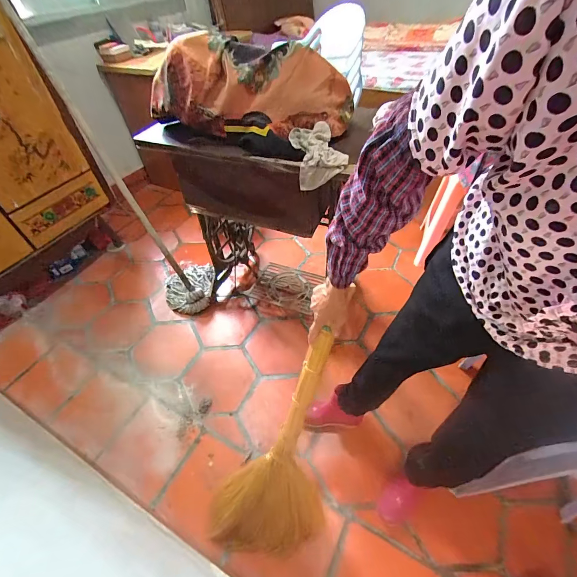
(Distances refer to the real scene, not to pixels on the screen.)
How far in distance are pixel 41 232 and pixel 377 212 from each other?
140.0cm

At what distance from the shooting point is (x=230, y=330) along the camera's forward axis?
125.2 centimetres

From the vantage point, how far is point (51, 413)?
3.521ft

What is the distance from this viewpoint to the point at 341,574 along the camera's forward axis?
813 millimetres

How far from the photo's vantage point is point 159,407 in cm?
107.7

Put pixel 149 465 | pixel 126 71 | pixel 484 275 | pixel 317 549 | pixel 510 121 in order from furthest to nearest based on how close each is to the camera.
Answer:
1. pixel 126 71
2. pixel 149 465
3. pixel 317 549
4. pixel 484 275
5. pixel 510 121

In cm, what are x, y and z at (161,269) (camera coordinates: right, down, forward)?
(-62.3, -9.1, 152.7)

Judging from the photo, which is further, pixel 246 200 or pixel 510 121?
pixel 246 200

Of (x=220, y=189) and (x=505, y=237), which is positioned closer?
(x=505, y=237)

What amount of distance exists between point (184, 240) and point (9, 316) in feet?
2.600

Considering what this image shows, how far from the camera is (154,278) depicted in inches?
60.66

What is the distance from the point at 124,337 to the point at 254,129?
1.007 m

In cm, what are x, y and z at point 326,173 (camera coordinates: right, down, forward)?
(9.1, -27.1, 73.2)

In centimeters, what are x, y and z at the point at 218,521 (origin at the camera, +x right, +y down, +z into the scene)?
(-17.7, 58.9, 78.5)

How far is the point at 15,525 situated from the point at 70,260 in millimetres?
1481

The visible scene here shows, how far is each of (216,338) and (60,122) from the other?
3.352ft

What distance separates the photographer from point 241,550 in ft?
2.733

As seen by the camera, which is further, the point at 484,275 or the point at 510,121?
the point at 484,275

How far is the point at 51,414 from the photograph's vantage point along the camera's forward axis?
42.17 inches

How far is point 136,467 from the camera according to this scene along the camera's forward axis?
0.962 meters

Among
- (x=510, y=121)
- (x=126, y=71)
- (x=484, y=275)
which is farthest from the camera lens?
(x=126, y=71)

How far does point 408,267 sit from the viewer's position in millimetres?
1481

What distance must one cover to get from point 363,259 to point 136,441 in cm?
97.8
